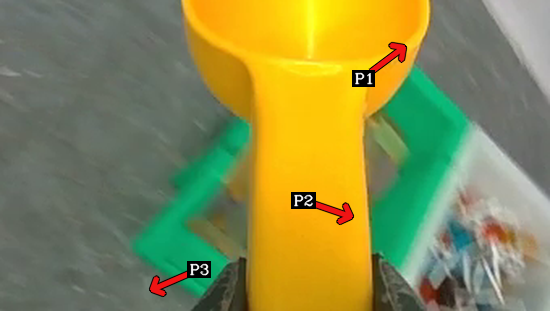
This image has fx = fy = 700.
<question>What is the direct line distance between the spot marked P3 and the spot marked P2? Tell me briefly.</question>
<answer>Best guess: 284 millimetres.</answer>
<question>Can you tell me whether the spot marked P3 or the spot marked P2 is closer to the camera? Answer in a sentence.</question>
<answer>The spot marked P2 is closest.</answer>
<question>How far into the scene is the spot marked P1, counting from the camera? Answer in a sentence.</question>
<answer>The spot marked P1 sits about 160 millimetres away.</answer>
